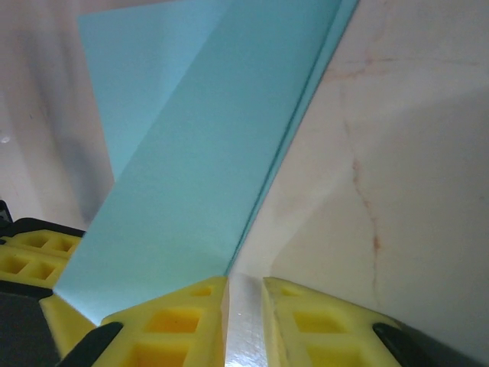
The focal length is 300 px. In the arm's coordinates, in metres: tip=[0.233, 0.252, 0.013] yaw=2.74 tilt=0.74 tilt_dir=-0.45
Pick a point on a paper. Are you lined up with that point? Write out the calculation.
Paper: pixel (169, 229)
Where the gripper would land, going straight down: (254, 285)
Offset right in the image ~ -0.029 m
Offset up in the image ~ 0.013 m
Image right, in the arm's axes = (cos(yaw), sin(yaw)) = (cos(2.74), sin(2.74)) = (-0.920, 0.391)
Image up, in the arm's axes = (-sin(yaw), cos(yaw)) = (-0.391, -0.920)
Move = offset right * image right + offset up * image up = -0.029 * (-0.920, 0.391) + 0.013 * (-0.391, -0.920) = (0.022, -0.023) m
Target = tip + move = (0.233, 0.252) + (0.022, -0.023) = (0.255, 0.229) m
Distance to move = sqrt(0.022**2 + (-0.023)**2) = 0.032 m
Lined up (within 0.02 m)? 0.032 >= 0.02, so no
